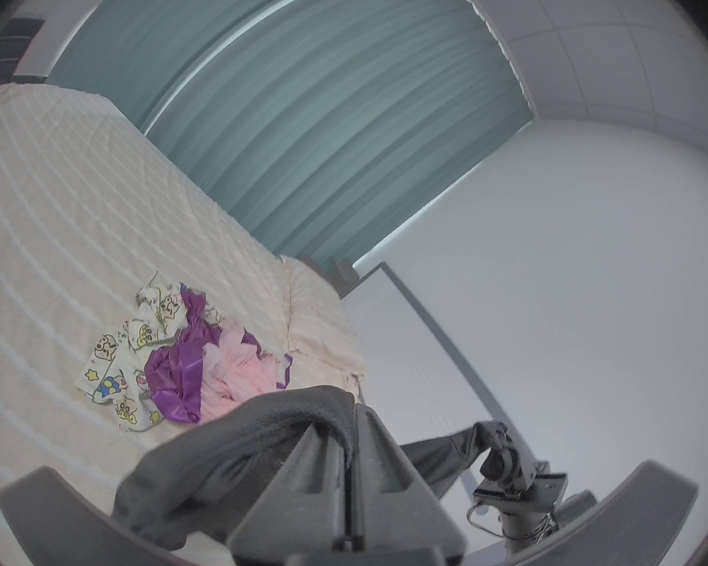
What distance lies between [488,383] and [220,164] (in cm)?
179.9

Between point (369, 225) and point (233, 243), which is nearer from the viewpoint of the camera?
point (233, 243)

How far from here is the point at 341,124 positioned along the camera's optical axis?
1.247 metres

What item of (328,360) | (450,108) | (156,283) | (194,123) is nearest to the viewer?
(156,283)

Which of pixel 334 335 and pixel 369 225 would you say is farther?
pixel 369 225

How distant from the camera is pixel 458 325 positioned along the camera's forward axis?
0.817 metres

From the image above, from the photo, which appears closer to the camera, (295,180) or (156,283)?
(156,283)

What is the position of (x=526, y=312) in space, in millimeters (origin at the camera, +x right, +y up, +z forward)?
(624, -97, 661)

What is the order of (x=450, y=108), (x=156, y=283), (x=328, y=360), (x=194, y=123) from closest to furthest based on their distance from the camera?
(x=156, y=283)
(x=328, y=360)
(x=194, y=123)
(x=450, y=108)

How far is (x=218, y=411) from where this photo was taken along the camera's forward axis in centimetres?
31.6

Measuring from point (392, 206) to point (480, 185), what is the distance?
0.664 meters

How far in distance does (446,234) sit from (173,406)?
4.558ft

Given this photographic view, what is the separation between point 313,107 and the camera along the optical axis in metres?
1.153

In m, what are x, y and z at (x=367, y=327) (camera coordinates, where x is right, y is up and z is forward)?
(0.068, -0.232, 1.117)

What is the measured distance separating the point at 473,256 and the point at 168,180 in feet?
4.808

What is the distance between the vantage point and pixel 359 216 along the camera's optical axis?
1.593 meters

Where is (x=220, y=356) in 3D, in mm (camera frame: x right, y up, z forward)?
(-250, -136, 352)

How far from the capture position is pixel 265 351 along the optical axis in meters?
0.571

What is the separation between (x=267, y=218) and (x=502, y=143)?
2.075m

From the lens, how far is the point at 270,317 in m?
0.754

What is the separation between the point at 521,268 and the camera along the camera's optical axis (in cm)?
78.3

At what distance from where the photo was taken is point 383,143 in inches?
53.72

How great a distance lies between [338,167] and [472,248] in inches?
39.19
